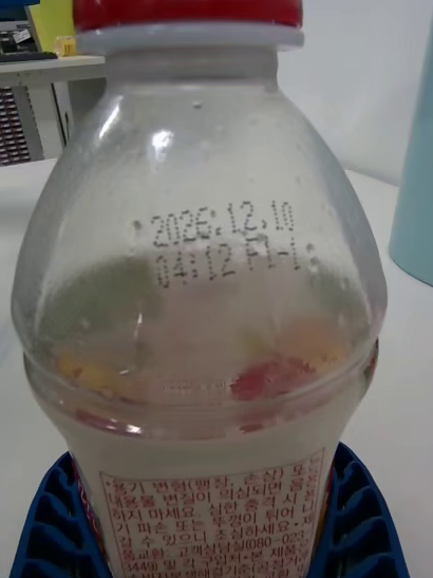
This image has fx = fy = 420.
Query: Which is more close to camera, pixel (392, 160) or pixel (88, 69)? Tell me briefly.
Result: Of pixel (392, 160) and pixel (88, 69), the camera is closer to pixel (392, 160).
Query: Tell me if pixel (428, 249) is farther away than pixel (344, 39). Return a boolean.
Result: false
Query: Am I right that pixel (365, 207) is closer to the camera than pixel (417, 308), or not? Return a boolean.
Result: false
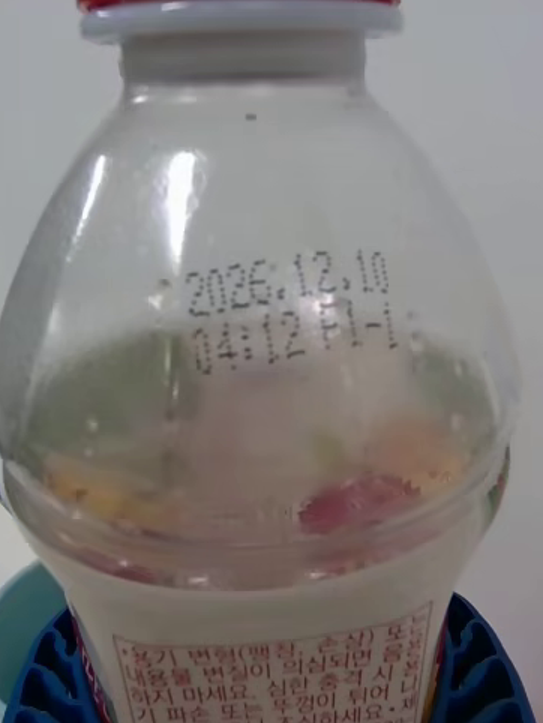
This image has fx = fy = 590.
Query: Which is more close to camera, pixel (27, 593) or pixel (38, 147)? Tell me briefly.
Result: Of pixel (27, 593) and pixel (38, 147), the camera is closer to pixel (27, 593).
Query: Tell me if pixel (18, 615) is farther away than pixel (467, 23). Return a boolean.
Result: true
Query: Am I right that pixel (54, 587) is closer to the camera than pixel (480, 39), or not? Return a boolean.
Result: false
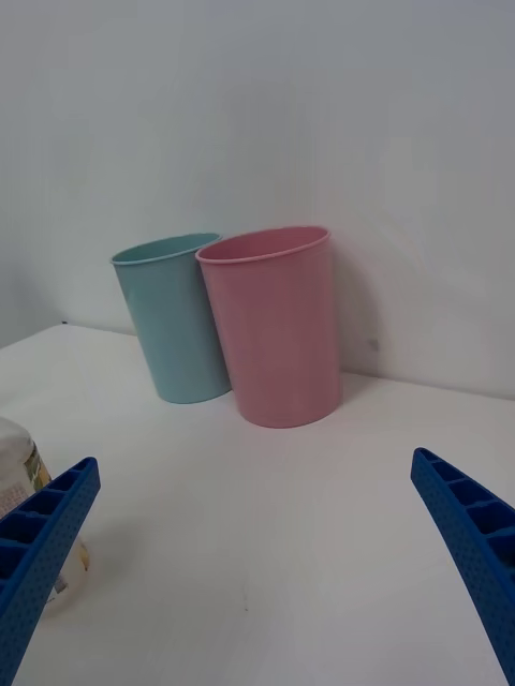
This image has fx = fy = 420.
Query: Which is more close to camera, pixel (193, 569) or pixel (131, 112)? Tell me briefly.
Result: Of pixel (193, 569) and pixel (131, 112), the camera is closer to pixel (193, 569).
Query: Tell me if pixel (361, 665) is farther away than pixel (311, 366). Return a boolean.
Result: false
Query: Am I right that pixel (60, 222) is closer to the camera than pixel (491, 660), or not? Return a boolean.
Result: false
